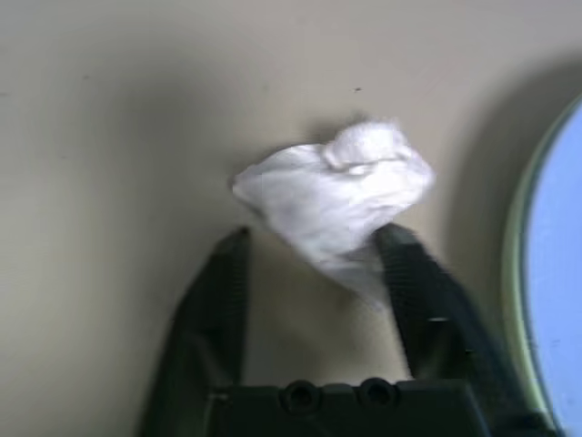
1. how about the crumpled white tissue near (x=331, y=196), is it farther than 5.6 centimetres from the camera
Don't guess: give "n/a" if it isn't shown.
yep
